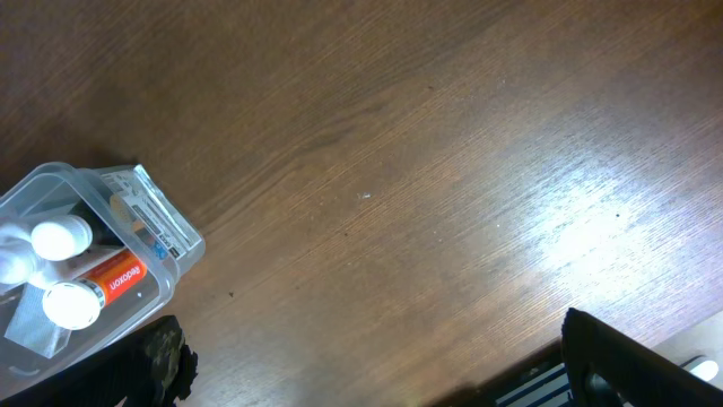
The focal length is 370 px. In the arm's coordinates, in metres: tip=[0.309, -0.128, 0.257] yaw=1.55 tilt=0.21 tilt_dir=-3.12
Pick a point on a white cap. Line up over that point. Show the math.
White cap: pixel (61, 236)
Where the gripper would land: (362, 178)
Offset right in the image ≈ -0.209 m
Offset up in the image ≈ -0.024 m
Image right, in the arm's axes = (cos(yaw), sin(yaw)) = (cos(1.55), sin(1.55)) = (0.021, 1.000)
Image up, in the arm's axes = (-sin(yaw), cos(yaw)) = (-1.000, 0.021)
Move = offset right * image right + offset up * image up = -0.209 * (0.021, 1.000) + (-0.024) * (-1.000, 0.021) = (0.020, -0.210) m
New position = tip + move = (0.309, -0.128) + (0.020, -0.210) = (0.329, -0.338) m
Length of the move = sqrt(0.020^2 + (-0.210)^2) = 0.211 m
Lined up already (within 0.02 m)? 0.211 >= 0.02, so no
